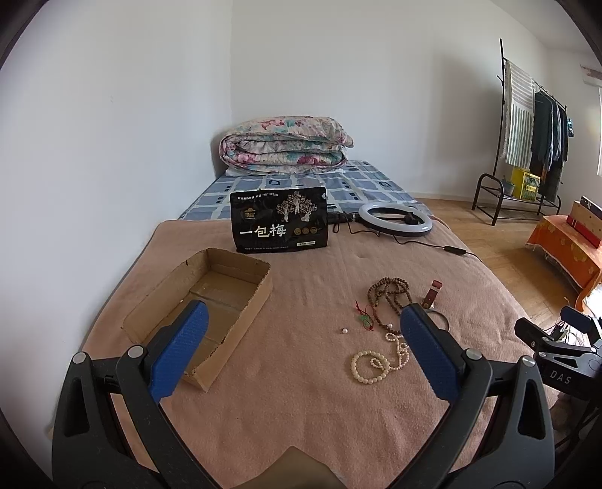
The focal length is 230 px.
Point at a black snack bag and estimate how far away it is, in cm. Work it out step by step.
Pixel: (274, 219)
Opposite edges: (232, 222), (326, 217)
Apparent size = √((326 - 232)² + (222 - 217)²) = 94 px
True size ≈ 23.2 cm
Distance from the camera = focal length × true size / apparent size = 230 × 23.2 / 94 = 56.8 cm
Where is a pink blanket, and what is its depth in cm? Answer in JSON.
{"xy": [285, 389], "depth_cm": 27.4}
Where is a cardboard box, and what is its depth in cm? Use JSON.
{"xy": [230, 282], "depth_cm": 45.8}
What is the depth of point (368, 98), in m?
1.485
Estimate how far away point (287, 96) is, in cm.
145.9
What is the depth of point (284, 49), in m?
1.266
